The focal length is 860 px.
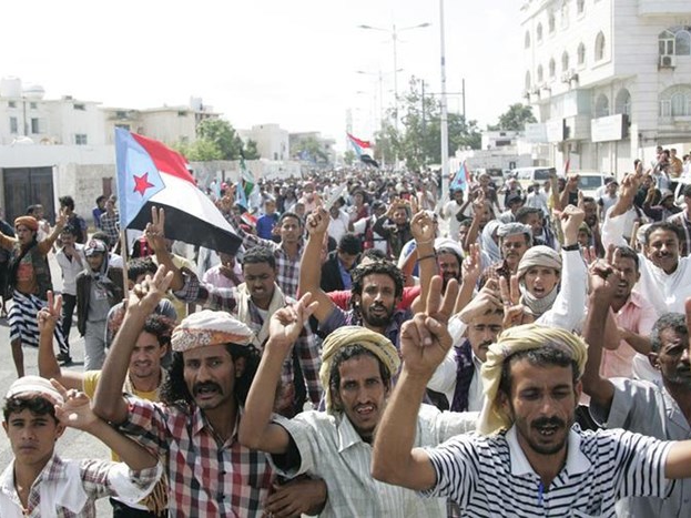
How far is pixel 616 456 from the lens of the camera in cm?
251

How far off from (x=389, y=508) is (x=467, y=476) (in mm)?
482

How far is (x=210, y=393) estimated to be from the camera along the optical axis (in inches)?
116

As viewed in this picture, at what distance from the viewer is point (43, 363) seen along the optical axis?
3389 millimetres

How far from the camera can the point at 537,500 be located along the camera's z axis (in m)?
2.40

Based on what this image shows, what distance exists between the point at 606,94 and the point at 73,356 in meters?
42.9

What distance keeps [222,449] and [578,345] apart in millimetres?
1232

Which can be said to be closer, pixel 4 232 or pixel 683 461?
pixel 683 461

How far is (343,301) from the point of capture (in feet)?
17.1

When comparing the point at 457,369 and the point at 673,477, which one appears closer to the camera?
the point at 673,477

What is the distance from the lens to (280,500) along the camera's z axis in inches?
112

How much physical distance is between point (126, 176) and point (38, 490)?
9.69 feet

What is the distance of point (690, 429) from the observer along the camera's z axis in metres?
3.10

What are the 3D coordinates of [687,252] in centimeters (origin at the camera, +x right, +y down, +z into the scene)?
(318, -6, 801)

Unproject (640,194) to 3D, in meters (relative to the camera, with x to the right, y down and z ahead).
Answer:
(4.06, -0.89, 11.85)

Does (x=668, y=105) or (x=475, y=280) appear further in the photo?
(x=668, y=105)

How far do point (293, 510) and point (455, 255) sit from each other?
3.24 meters

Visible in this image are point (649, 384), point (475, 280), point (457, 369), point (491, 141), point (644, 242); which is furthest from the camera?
point (491, 141)

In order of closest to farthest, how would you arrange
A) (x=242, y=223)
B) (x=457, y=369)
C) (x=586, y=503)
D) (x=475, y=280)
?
(x=586, y=503) < (x=457, y=369) < (x=475, y=280) < (x=242, y=223)

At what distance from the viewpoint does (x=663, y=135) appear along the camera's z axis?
42290 mm

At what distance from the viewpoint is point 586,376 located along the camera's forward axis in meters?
3.07

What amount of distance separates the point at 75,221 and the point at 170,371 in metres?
9.49

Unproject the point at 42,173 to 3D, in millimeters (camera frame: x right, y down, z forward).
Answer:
(-11131, -3140, 31277)
